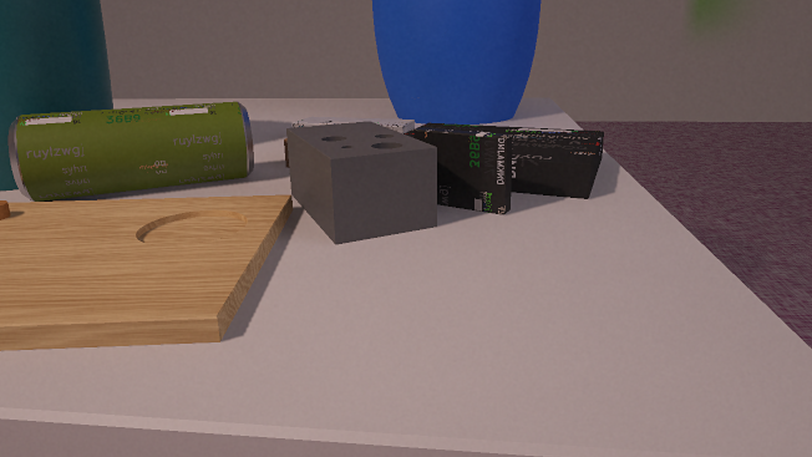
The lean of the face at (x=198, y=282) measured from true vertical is 90 deg.
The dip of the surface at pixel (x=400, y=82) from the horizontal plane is 75 deg.
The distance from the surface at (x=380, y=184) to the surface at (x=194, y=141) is 5.9 in.
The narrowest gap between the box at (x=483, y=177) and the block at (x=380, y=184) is 0.3 in.
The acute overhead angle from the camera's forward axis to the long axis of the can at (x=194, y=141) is 67 deg.
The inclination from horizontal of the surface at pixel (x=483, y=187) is 90 deg.
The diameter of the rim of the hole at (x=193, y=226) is 2.0 in.
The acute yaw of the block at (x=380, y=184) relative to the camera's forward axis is 23 deg.
